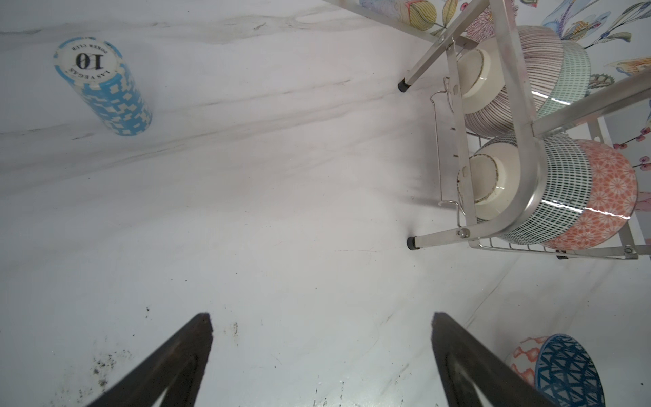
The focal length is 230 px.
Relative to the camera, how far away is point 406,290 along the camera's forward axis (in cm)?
28.1

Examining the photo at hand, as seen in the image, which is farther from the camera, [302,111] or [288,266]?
[302,111]

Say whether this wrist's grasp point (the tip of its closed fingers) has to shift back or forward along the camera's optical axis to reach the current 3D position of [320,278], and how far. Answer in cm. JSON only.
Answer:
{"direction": "forward", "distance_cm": 15.6}

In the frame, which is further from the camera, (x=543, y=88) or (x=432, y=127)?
(x=432, y=127)

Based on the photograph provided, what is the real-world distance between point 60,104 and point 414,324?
0.42 meters

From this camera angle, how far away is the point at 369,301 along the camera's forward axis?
262 millimetres

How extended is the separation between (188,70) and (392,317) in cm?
35.3

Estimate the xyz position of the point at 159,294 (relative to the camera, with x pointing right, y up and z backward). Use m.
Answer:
(-0.145, -0.080, -0.202)

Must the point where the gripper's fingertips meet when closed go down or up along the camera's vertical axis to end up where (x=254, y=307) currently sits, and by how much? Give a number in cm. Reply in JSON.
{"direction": "down", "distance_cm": 5.0}

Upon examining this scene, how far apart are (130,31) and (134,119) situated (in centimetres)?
11.3

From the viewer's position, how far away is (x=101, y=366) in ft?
0.59

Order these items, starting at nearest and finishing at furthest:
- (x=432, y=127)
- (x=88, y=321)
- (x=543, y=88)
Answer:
(x=88, y=321), (x=543, y=88), (x=432, y=127)

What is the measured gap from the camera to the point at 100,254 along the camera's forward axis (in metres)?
0.20

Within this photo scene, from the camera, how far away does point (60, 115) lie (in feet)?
0.68

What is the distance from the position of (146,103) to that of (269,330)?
0.25 metres

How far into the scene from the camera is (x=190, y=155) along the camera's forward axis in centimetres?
23.6

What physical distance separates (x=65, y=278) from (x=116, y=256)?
3.5 centimetres

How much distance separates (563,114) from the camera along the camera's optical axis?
0.16m

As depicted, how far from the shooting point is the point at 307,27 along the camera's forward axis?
0.33m

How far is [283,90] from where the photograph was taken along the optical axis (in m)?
0.29

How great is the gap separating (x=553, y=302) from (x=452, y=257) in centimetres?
20.7

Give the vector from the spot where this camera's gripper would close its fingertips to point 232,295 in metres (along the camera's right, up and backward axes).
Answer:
(-0.086, -0.037, -0.126)

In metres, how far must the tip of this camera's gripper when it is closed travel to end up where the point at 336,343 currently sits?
0.17

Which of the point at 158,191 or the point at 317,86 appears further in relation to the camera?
the point at 317,86

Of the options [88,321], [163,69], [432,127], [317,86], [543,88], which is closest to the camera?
[88,321]

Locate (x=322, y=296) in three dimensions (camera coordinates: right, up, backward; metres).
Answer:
(0.000, -0.100, -0.246)

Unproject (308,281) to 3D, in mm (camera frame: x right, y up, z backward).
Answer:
(-15, -84, -245)
